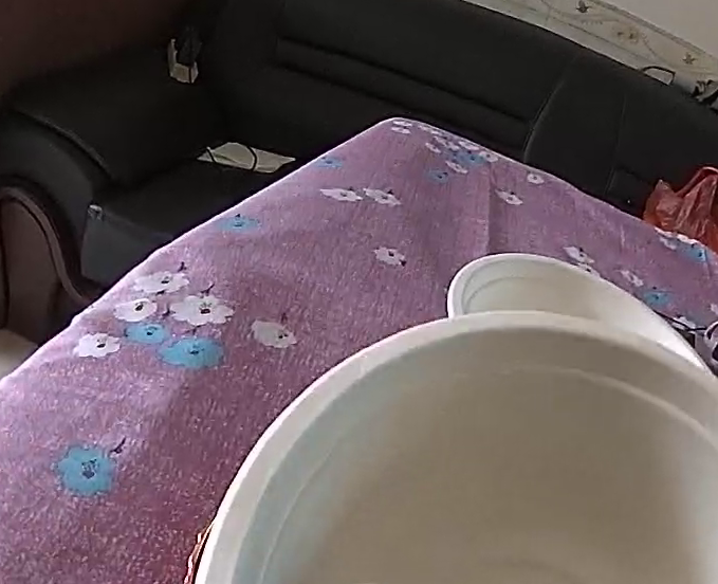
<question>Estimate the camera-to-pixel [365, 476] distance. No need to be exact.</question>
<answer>13 cm</answer>
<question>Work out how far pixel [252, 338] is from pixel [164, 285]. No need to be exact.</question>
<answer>6 cm</answer>
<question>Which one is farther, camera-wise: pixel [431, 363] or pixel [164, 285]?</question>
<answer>pixel [164, 285]</answer>
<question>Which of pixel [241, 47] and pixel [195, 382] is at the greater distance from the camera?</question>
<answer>pixel [241, 47]</answer>
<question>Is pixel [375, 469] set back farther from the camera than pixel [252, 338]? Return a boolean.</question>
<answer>false</answer>
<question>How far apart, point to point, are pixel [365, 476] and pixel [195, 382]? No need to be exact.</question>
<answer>14 cm</answer>
